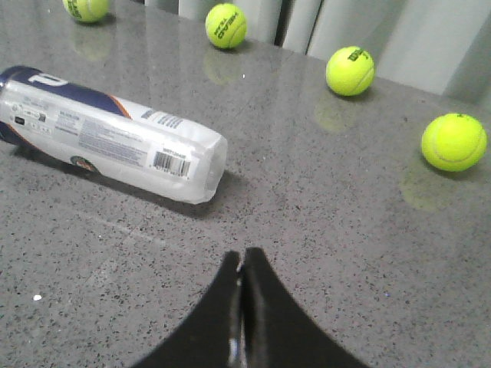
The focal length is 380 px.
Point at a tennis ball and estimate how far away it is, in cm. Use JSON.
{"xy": [454, 139], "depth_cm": 41.5}
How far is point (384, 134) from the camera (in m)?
0.499
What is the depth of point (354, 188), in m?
0.410
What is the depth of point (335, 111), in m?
0.527
